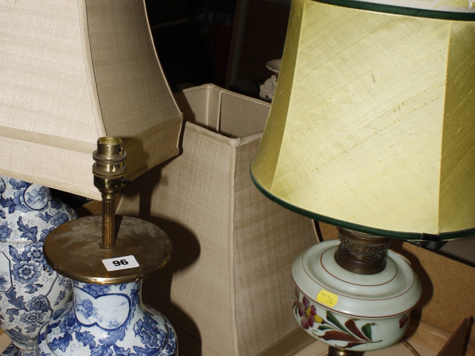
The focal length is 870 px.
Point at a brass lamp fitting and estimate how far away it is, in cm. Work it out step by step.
Position in the image: (110, 182)
Endpoints: (109, 247), (110, 135)
Apparent span = sqrt((110 - 109)^2 + (247 - 135)^2) = 112 px
True span ≈ 11.2 cm
Depth = focal length * true span / apparent span = 870 * 11.2 / 112 = 87.0 cm
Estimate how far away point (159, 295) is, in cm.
124.2
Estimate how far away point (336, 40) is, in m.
0.879
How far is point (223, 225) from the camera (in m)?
1.132
